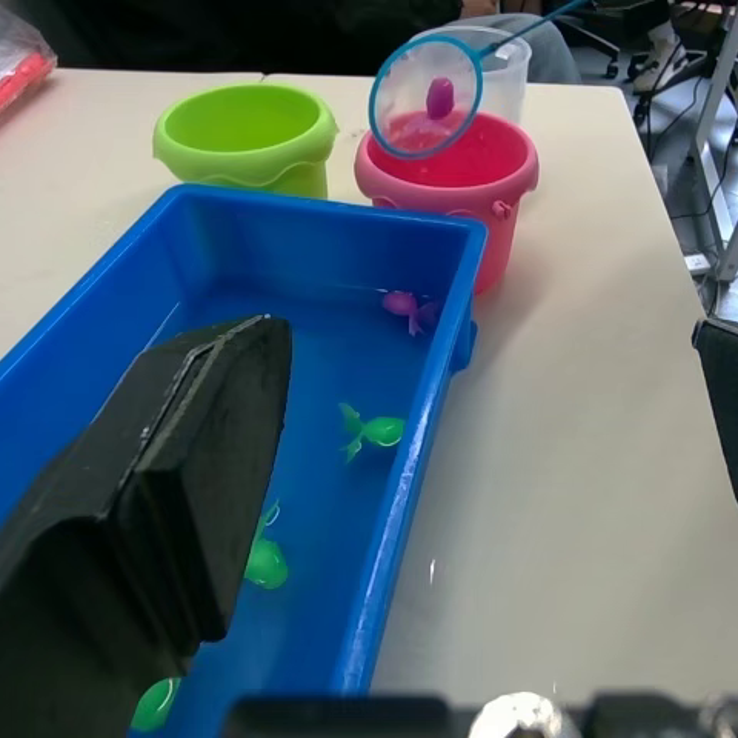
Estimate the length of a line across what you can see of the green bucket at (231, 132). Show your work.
Actual size ≈ 11.5 cm
Opposite edges: (157, 123), (332, 145)
Size in pixels = sqrt((332 - 157)^2 + (145 - 123)^2) = 176 px
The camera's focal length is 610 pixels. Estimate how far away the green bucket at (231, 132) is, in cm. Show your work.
Distance from the camera = focal length * actual size / size in pixels = 610 * 11.5 / 176 = 39.9 cm
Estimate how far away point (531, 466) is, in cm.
32.2
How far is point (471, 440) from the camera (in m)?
0.332
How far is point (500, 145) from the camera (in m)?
0.402
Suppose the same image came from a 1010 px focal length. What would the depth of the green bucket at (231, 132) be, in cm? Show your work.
Distance from the camera = focal length * actual size / size in pixels = 1010 * 11.5 / 176 = 66.0 cm
